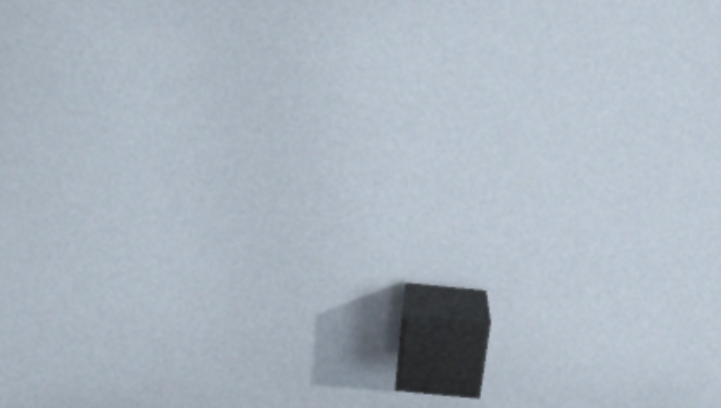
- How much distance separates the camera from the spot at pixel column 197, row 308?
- 16.9 centimeters.
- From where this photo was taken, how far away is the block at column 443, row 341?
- 14.8 centimeters.
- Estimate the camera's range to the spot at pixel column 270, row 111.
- 15.5 centimeters.
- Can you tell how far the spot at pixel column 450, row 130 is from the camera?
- 15.3 centimeters.
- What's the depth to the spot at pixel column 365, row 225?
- 16.0 centimeters.
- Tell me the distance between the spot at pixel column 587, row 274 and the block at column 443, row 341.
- 3.5 centimeters.
